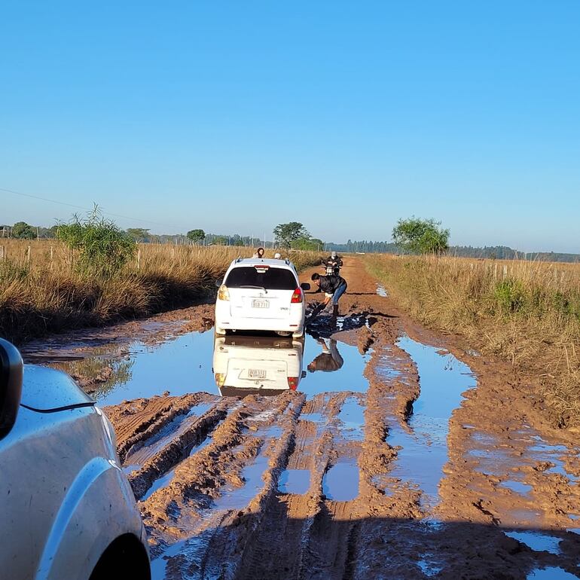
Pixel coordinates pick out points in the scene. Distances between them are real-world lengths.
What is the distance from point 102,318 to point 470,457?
1172cm

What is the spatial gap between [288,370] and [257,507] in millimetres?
6387

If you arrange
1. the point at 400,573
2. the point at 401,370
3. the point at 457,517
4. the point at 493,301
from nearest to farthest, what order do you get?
the point at 400,573, the point at 457,517, the point at 401,370, the point at 493,301

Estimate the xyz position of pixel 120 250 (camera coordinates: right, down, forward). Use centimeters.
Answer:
(-521, -121, 2295)

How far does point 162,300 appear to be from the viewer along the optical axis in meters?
22.7

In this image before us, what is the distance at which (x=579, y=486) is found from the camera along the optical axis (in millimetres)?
6508

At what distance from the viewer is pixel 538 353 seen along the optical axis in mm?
13867

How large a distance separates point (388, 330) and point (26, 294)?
8.35 meters

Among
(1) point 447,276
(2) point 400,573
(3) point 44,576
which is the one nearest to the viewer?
(3) point 44,576

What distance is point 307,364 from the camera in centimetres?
1264

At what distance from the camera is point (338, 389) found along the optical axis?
1055 centimetres

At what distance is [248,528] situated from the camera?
5.11 metres

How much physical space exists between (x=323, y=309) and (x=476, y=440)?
44.6ft

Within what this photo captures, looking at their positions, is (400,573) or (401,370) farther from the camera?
(401,370)

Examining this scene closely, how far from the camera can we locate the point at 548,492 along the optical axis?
6324mm

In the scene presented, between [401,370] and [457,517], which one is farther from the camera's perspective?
[401,370]

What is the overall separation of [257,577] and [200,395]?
17.1 feet

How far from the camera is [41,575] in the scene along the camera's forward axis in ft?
6.38

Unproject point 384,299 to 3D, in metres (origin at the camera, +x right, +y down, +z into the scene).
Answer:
(3.63, 0.36, 28.75)

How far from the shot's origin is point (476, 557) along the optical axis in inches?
189

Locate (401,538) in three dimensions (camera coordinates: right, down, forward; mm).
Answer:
(765, 1703, 5117)

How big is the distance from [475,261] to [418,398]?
1464cm

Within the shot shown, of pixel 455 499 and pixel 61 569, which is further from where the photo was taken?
pixel 455 499
